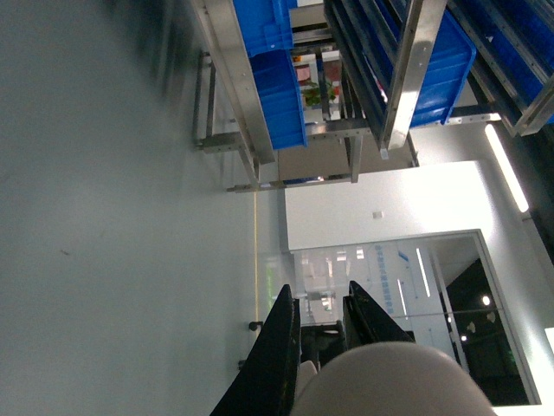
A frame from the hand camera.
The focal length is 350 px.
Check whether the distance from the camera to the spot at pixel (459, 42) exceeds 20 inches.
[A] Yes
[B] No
A
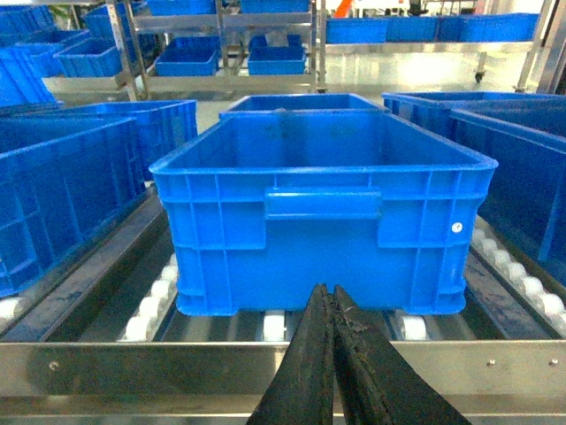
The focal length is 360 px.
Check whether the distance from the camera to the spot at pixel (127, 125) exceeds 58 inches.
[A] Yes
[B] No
B
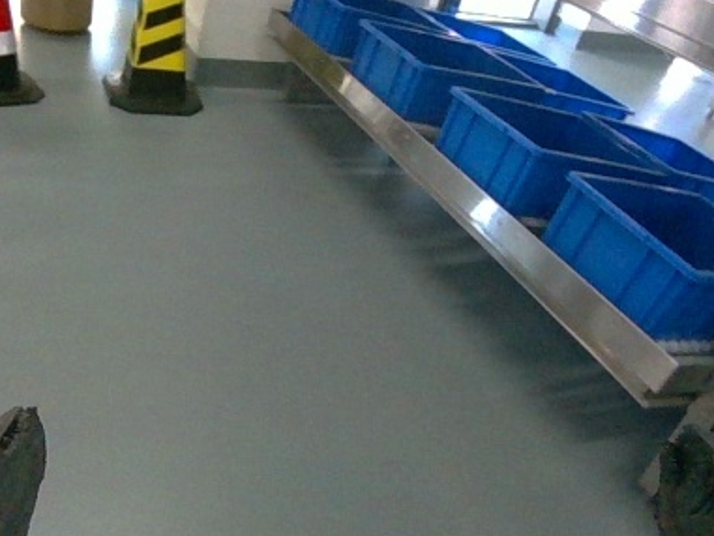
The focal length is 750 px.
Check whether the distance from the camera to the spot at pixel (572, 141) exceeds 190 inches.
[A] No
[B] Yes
A
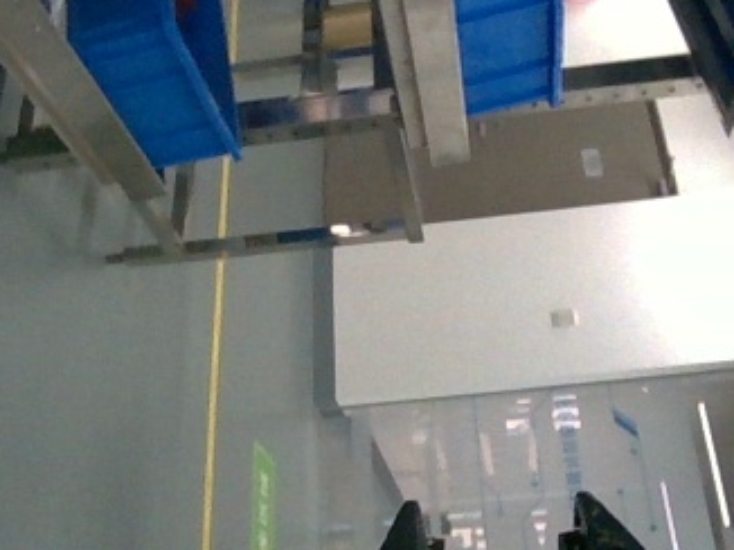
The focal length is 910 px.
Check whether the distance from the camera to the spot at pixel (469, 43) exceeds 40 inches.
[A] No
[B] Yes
B
